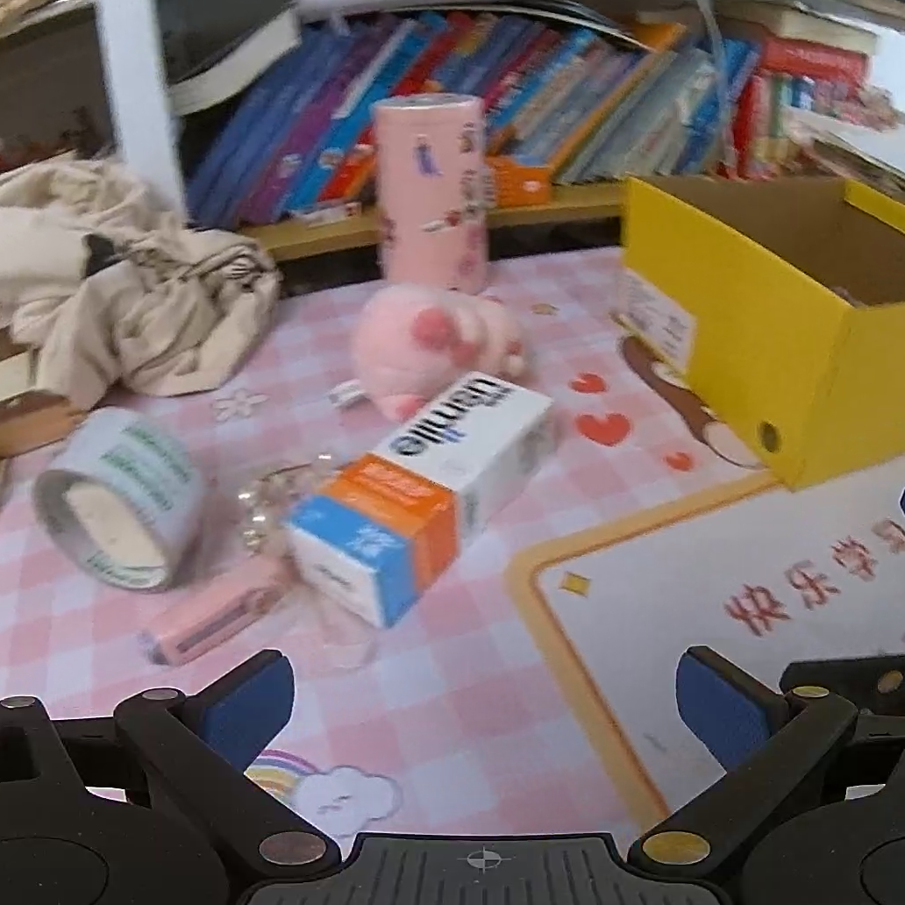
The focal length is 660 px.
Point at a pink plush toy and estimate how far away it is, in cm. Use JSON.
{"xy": [419, 334], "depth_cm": 34.4}
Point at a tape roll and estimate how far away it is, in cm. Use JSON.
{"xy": [117, 500], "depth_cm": 26.6}
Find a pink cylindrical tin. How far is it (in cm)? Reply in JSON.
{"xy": [433, 180], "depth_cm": 43.9}
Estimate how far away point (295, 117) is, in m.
0.505
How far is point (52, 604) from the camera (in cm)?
28.6
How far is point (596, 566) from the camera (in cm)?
30.9
